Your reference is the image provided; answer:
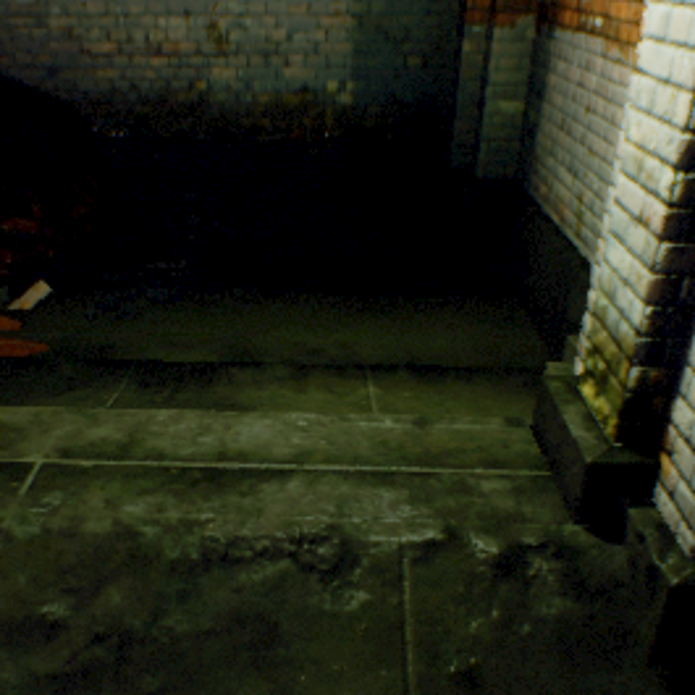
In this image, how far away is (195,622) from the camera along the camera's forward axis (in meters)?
2.35

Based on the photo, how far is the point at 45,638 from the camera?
229 centimetres

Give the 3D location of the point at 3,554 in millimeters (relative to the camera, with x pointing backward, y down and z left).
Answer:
(-2440, 647, 1063)

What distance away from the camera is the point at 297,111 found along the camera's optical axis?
7.14 meters

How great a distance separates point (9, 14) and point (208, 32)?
157 cm

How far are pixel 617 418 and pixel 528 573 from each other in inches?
21.8

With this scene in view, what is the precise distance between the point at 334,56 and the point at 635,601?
5514 millimetres

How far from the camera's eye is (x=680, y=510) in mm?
2427

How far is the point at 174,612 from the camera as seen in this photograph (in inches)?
93.2

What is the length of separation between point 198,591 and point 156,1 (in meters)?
5.61

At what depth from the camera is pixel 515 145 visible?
6622mm

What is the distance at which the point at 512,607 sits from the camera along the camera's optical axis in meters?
2.44

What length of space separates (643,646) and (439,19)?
18.5ft

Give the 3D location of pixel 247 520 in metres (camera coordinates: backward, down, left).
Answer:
(-2.60, 0.56, 0.32)

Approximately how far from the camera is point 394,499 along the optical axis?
2.75 metres

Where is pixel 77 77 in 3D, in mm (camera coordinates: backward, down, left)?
(-6962, -2129, 2218)

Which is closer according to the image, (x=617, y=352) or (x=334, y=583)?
(x=334, y=583)

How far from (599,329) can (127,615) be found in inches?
69.5

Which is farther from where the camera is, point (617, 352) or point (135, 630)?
point (617, 352)

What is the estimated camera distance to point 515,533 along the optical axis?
261 centimetres
